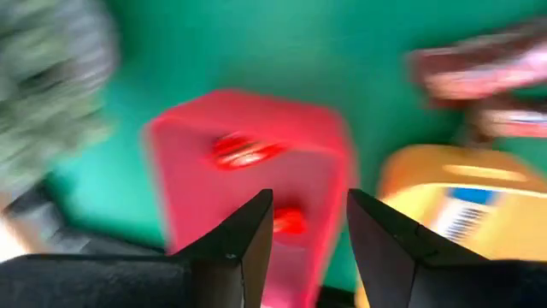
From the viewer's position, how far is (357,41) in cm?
17.3

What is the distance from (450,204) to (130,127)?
0.283 metres

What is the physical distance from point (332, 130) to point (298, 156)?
6.5 cm

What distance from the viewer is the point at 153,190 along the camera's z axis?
307 millimetres

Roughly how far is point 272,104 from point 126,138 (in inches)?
6.37

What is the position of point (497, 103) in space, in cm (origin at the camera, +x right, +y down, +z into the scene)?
(12.2, -2.9, 15.1)

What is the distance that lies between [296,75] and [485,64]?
108 millimetres

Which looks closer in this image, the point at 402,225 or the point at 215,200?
the point at 402,225

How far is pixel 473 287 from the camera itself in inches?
1.69

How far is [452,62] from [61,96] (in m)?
0.214

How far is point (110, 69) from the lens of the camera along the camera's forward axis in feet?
0.668

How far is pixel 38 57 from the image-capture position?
138mm

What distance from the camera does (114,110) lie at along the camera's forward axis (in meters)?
0.255

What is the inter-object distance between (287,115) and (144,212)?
0.803 feet

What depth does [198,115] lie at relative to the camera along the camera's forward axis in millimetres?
170

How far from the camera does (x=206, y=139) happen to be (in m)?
0.243

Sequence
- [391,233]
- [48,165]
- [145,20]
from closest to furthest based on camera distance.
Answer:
1. [391,233]
2. [48,165]
3. [145,20]

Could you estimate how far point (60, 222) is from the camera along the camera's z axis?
37.2 centimetres

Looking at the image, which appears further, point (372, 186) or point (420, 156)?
point (372, 186)

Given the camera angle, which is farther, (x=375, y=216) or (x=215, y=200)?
(x=215, y=200)

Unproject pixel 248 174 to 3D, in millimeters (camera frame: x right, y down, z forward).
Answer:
(-26, 17, 258)

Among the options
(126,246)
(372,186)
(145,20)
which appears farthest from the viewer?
(126,246)

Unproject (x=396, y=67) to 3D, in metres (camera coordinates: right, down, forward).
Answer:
(0.077, -0.057, 0.175)
